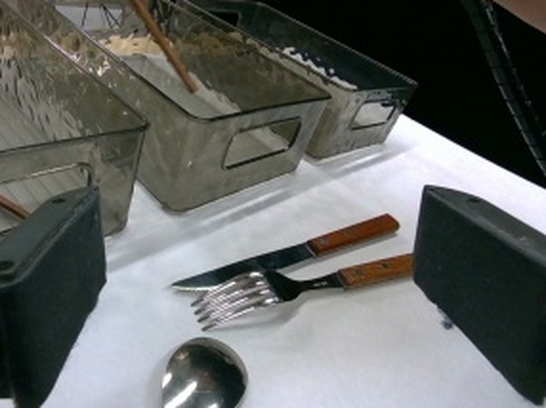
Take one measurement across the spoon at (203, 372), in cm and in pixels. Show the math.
True size ~ 3.8 cm
Edge pixels: (167, 372), (245, 372)
Size in the image = 245 - 167 = 78 px
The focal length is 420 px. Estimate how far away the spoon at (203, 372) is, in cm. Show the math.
Distance from the camera = focal length * true size / size in the image = 420 * 3.8 / 78 = 20.5 cm
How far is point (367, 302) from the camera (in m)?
0.27
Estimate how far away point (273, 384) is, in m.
0.20
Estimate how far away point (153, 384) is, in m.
0.19
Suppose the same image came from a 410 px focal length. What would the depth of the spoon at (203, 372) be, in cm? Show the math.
Distance from the camera = focal length * true size / size in the image = 410 * 3.8 / 78 = 20.0 cm
